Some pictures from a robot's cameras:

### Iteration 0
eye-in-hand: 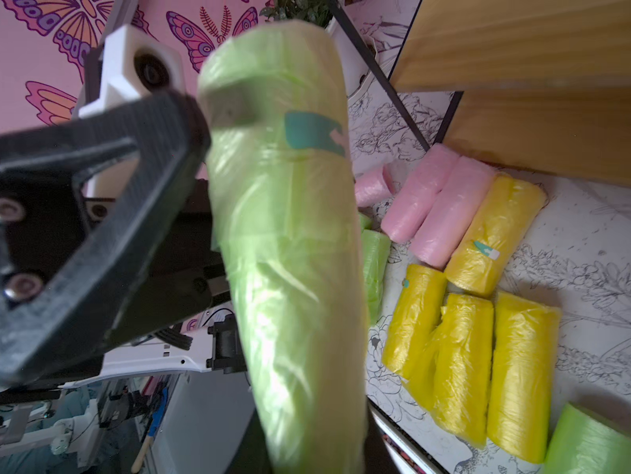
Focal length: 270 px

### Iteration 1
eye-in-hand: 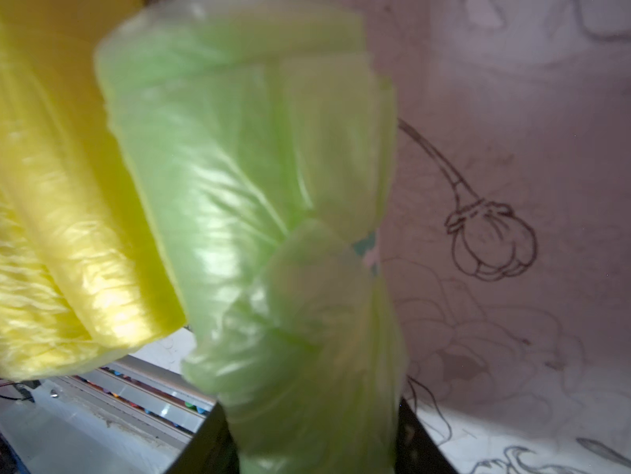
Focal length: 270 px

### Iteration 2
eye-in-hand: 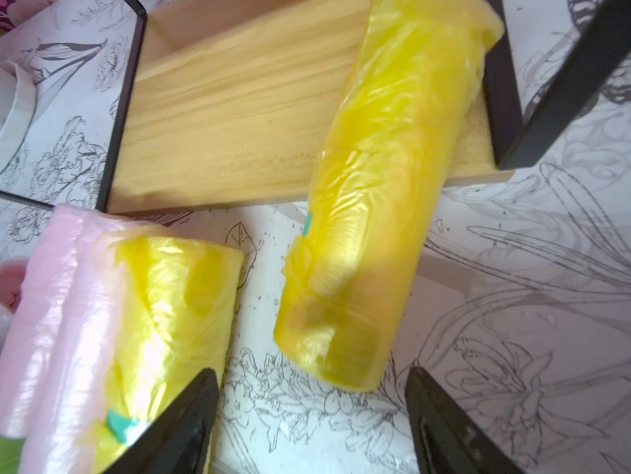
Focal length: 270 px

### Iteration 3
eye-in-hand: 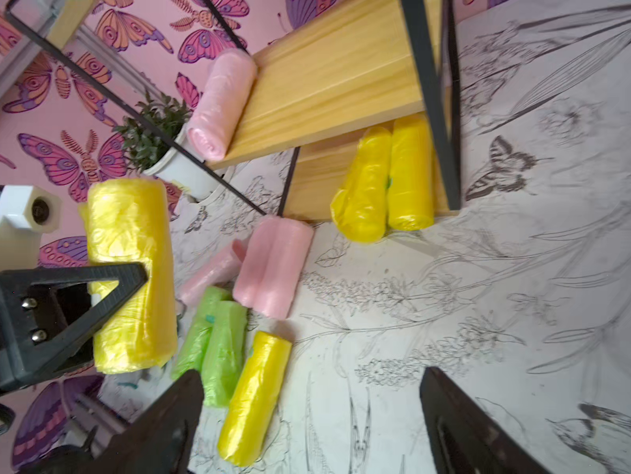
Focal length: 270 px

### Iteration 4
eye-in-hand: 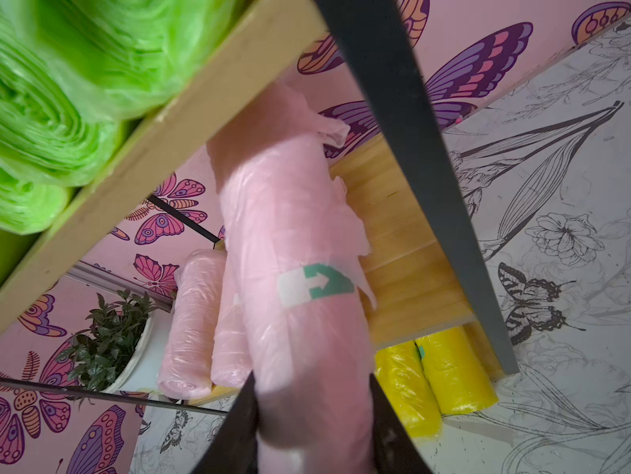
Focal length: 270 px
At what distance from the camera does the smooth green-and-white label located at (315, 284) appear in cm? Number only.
7.8
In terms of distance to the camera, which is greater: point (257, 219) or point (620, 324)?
point (620, 324)
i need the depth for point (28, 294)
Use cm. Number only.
10.5
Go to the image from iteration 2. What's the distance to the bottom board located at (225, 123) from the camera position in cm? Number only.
18.8
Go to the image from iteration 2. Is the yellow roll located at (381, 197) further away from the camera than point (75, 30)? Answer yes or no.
No.
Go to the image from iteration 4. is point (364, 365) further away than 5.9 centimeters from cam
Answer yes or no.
Yes.
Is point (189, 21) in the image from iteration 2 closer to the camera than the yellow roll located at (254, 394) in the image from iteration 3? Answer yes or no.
Yes.
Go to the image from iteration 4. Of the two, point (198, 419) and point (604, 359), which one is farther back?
point (198, 419)
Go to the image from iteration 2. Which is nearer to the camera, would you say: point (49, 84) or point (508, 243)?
point (508, 243)
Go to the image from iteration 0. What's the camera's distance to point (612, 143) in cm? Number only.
29.4
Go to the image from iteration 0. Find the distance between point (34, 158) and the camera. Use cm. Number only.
6.6
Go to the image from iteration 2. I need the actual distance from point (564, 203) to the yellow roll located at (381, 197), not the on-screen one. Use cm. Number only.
8.9
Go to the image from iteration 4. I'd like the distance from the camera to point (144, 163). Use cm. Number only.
7.2
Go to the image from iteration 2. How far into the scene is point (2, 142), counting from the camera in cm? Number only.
31.0
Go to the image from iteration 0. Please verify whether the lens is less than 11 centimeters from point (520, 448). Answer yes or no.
No.
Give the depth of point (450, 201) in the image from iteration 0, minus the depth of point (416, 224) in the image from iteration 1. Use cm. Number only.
28.1
